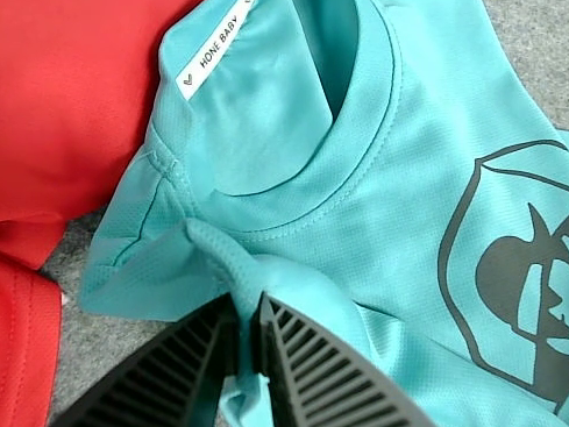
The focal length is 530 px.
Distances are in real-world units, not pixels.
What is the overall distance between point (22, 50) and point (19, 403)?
0.127 meters

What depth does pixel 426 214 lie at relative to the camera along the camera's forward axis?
0.238 metres

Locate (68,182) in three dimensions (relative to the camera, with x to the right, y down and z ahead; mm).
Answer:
(-81, -12, 196)

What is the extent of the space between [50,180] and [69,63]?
0.152 feet

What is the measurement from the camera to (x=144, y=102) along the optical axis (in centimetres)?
21.1

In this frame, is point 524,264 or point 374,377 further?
point 524,264

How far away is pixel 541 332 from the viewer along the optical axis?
0.788ft

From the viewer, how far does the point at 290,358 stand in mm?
104

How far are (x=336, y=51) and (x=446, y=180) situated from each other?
7.8 cm

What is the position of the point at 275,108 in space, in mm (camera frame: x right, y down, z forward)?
(-4, -45, 228)

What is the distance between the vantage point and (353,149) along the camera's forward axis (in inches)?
8.96

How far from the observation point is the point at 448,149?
253 mm

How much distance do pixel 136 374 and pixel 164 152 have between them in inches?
4.12

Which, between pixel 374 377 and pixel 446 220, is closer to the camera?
pixel 374 377

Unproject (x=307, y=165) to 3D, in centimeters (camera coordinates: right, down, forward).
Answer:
(1.0, -2.0, 22.1)

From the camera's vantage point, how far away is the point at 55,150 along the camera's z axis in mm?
193

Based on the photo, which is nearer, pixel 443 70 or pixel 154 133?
pixel 154 133

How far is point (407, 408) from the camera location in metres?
0.089

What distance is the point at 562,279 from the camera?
0.248 m

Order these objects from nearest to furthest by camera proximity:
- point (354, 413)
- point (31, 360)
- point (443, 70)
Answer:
point (354, 413) < point (31, 360) < point (443, 70)

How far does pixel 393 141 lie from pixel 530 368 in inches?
4.53

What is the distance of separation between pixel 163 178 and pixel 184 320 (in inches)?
3.12

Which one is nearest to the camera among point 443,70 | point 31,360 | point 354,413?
point 354,413
